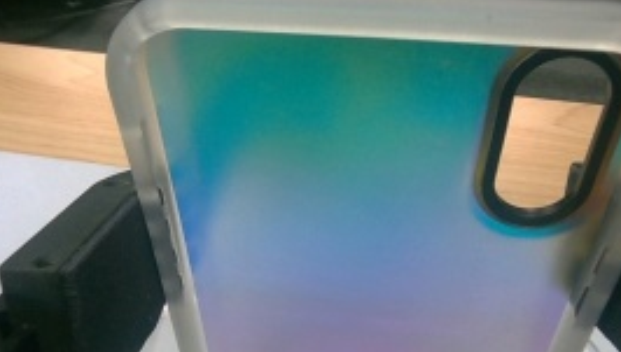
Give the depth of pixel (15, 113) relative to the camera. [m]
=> 0.295 meters from the camera.
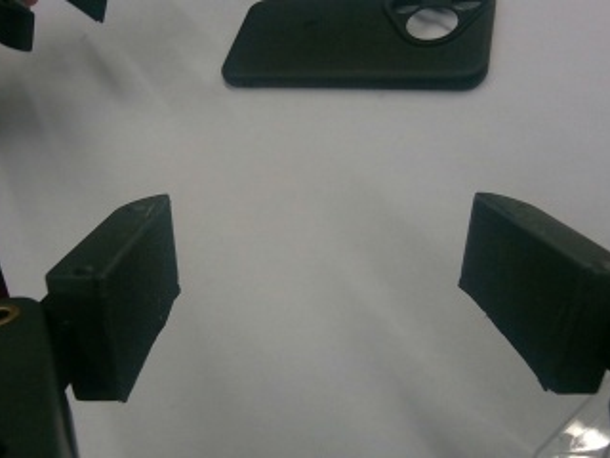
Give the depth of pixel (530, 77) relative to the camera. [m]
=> 0.224 meters from the camera.
